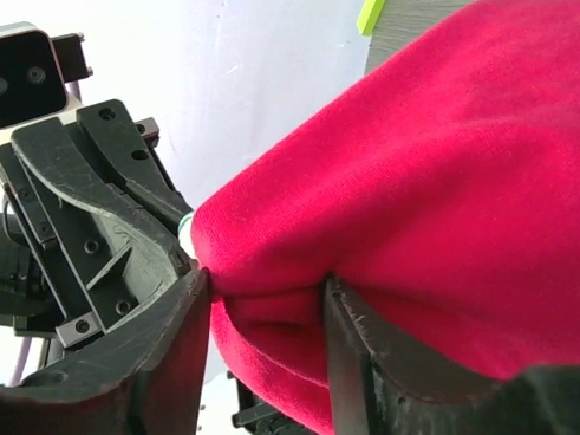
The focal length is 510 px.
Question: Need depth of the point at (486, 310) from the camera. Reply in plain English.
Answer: It's about 131mm away.

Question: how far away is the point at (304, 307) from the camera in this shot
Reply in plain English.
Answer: That's 139mm.

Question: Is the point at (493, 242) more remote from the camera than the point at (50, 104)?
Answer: no

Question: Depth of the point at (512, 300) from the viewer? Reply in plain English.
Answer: Looks like 131mm.

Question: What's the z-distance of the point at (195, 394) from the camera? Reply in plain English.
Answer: 117mm.

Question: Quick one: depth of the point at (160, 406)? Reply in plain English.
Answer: About 81mm from the camera.

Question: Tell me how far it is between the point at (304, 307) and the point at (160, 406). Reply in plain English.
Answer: Straight line: 64mm.

